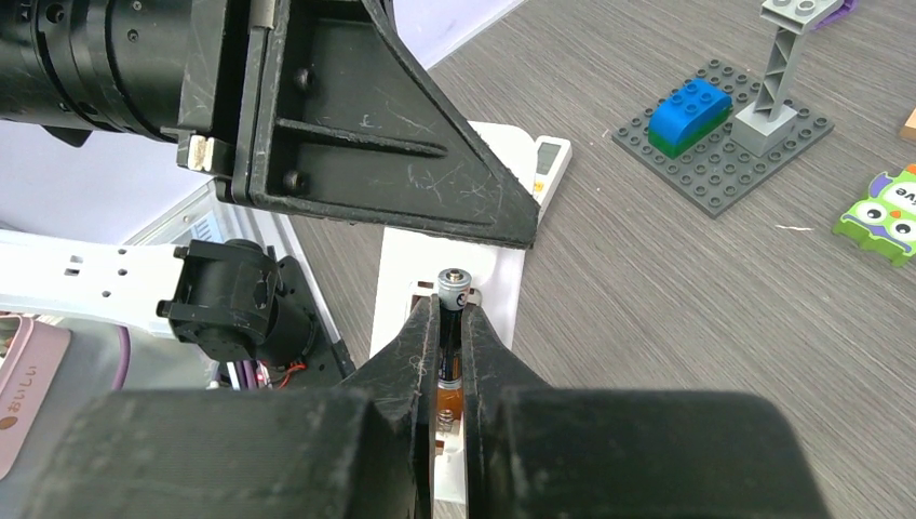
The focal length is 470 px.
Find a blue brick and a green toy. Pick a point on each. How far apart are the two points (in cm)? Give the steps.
Blue brick: at (688, 110), depth ≈ 39.1 cm
Green toy: at (879, 221), depth ≈ 33.5 cm
Difference in the image plane ≈ 14.8 cm
Depth difference = 39.1 - 33.5 = 5.6 cm
Total distance = √(difference in the image plane² + depth difference²) = √(14.8² + 5.6²) = 15.8 cm
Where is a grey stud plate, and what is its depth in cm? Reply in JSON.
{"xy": [716, 172], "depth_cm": 40.2}
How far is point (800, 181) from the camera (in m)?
0.38
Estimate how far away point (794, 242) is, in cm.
36.5
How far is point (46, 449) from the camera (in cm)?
52.8
